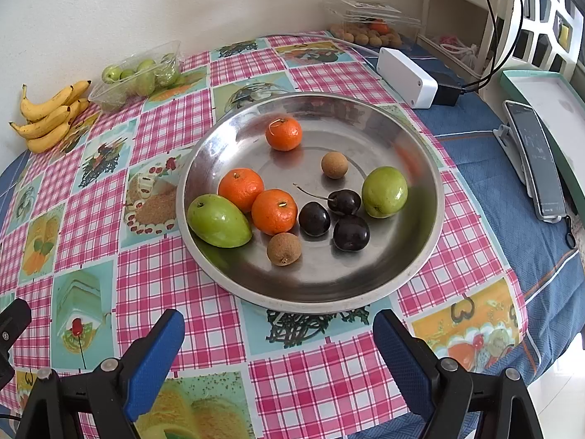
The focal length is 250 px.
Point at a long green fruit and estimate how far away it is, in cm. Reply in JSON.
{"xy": [219, 221], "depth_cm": 18.4}
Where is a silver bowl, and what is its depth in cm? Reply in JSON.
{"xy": [423, 157], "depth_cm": 20.0}
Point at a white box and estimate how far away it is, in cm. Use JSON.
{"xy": [407, 78], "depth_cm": 26.0}
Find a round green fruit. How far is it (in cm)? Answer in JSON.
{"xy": [385, 192], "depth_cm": 18.7}
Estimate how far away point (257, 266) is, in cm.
20.7
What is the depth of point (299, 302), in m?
0.16
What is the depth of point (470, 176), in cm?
22.3
